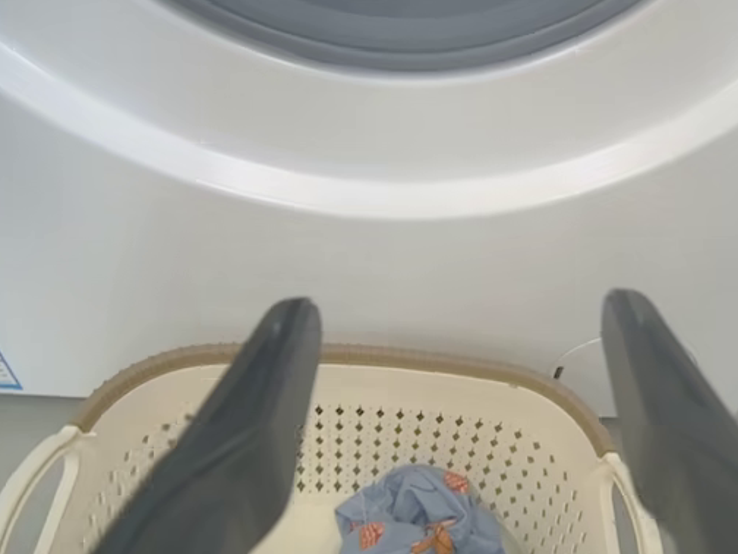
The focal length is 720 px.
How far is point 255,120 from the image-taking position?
13.60 inches

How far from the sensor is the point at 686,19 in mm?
288

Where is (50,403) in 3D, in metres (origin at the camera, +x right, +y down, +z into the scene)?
(-0.216, 0.086, 0.540)

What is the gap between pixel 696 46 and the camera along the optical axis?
295 millimetres

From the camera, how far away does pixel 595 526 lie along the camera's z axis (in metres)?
0.38

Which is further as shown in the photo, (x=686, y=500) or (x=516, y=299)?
(x=516, y=299)

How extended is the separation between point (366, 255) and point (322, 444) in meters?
0.13

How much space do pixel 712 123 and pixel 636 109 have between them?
37 millimetres

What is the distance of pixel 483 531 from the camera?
46.2 cm

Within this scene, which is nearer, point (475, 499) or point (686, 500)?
point (686, 500)

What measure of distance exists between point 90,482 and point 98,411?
0.04 m

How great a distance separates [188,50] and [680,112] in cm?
23.0

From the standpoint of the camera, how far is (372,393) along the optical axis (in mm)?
429

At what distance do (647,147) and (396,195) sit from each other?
0.427 feet

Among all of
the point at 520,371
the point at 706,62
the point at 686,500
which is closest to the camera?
the point at 686,500

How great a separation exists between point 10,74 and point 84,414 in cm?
16.6

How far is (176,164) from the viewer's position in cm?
35.4

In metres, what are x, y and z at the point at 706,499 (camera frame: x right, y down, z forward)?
(0.033, 0.022, 0.068)

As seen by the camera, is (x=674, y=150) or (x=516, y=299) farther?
(x=516, y=299)

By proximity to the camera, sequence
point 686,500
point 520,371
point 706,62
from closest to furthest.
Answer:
point 686,500 → point 706,62 → point 520,371

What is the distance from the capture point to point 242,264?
1.317 ft

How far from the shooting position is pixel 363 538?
1.462 feet

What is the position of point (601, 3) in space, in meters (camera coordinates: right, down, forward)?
(0.100, -0.117, 0.285)
